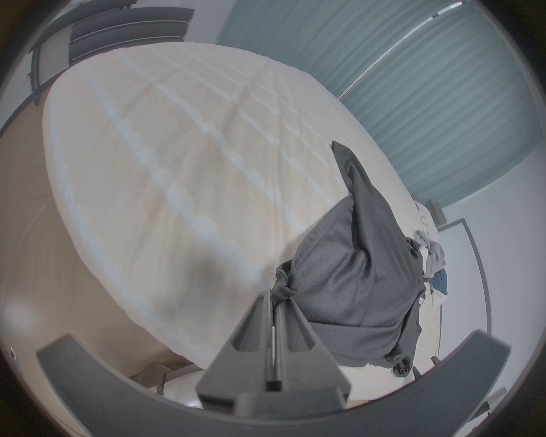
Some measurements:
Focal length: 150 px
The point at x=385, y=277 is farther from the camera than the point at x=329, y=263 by 6cm.
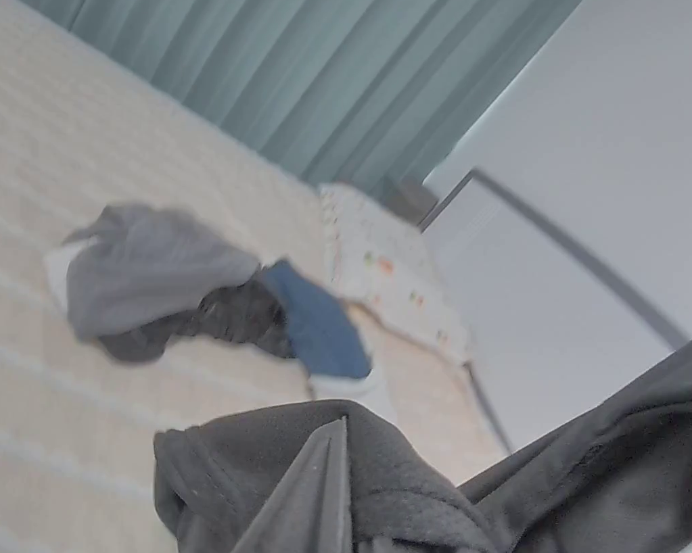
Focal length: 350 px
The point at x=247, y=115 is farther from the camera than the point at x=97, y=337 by 103cm.
